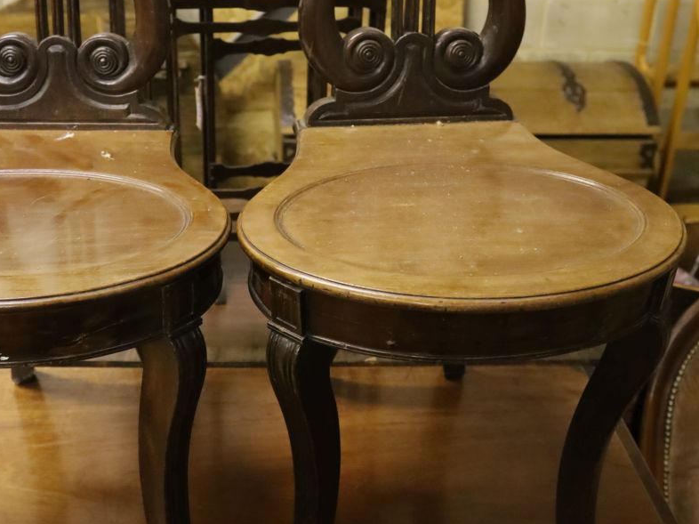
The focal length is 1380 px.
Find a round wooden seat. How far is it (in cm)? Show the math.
Location: (457, 218)
Opposite edges: (246, 211), (679, 233)
Size in pixels = sqrt((679 - 246)**2 + (233 - 211)**2) = 434 px
Physical size ~ 44.5 cm
Distance = focal length * physical size / size in pixels = 1380 * 44.5 / 434 = 141.5 cm
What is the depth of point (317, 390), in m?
1.377
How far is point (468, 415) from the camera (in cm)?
177.5
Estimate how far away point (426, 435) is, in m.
1.730
